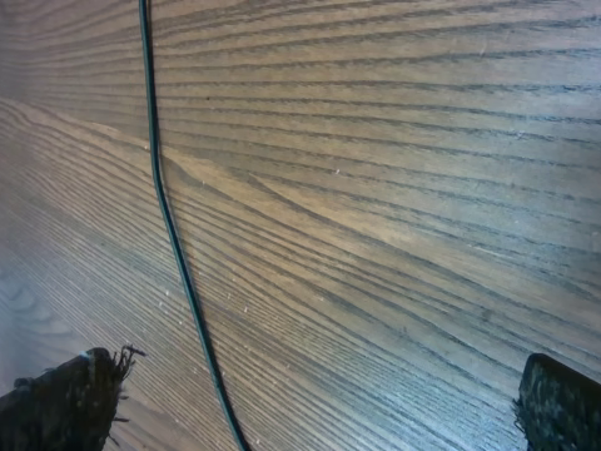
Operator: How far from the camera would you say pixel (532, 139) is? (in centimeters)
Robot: Seen from the camera, pixel (532, 139) lies at a depth of 12.4 cm.
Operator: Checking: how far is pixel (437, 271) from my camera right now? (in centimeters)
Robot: Pixel (437, 271) lies at roughly 14.7 cm from the camera.
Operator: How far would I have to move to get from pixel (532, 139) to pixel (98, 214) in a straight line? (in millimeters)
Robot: The actual distance between pixel (532, 139) and pixel (98, 214) is close to 269 mm.
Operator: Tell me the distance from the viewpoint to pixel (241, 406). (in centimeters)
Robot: Measured from the camera, pixel (241, 406) is 21.8 cm away.
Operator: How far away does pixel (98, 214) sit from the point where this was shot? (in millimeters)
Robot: The distance from the camera to pixel (98, 214) is 288 mm.
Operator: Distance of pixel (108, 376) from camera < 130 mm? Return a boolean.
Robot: True
